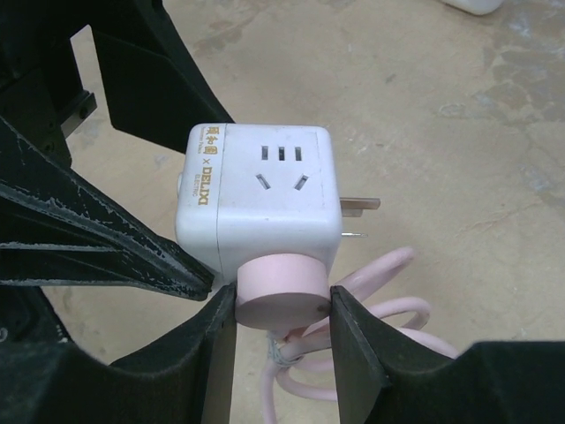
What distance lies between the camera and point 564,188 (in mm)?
260

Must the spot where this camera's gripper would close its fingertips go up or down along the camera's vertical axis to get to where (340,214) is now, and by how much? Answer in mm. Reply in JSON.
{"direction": "up", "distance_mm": 27}

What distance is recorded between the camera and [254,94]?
374mm

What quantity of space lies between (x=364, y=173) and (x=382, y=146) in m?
0.03

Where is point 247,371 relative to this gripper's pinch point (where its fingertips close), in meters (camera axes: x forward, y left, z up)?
(0.149, 0.028, -0.096)

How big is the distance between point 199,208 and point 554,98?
0.947 feet

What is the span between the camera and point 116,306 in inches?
14.01

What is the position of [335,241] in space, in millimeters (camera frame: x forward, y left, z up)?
(133, -19, -10)

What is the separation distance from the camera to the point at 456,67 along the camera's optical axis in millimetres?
313

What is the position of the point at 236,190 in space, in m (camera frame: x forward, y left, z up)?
(0.133, 0.016, 0.007)

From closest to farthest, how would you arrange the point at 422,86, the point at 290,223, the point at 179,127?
the point at 290,223 → the point at 179,127 → the point at 422,86

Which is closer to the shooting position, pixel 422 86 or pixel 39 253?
pixel 39 253

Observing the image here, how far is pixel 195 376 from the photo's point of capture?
2.69 inches

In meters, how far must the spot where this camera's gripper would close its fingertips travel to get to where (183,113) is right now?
0.09

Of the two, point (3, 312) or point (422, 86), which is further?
point (3, 312)

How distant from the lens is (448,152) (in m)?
0.29

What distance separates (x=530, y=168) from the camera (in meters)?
0.27

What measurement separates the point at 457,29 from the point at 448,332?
0.817 feet

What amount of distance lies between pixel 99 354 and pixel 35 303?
0.312 feet

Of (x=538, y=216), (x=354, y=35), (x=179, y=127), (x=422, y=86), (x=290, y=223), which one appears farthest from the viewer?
(x=354, y=35)

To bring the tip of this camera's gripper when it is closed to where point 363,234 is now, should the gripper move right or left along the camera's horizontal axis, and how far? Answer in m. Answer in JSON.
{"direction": "right", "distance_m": 0.062}

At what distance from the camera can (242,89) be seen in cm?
38.1

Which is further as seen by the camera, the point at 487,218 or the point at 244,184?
the point at 487,218

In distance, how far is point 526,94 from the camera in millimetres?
288

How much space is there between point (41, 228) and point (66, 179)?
0.03m

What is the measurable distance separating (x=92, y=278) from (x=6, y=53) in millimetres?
78

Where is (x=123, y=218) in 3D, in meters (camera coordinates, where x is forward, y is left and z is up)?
(0.120, 0.050, -0.002)
